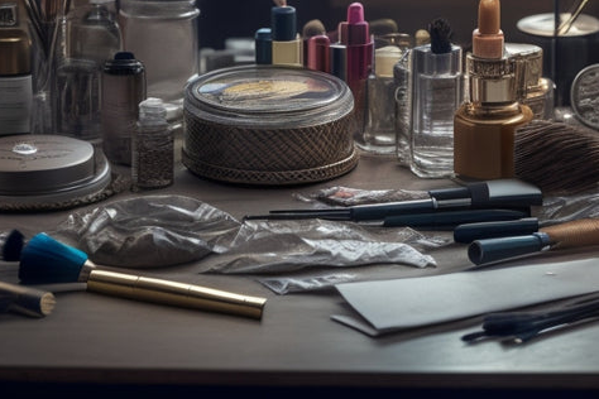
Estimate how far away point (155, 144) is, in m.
1.363
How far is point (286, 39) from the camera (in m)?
1.478
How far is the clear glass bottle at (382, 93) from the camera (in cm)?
144.5
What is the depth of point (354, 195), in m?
1.337
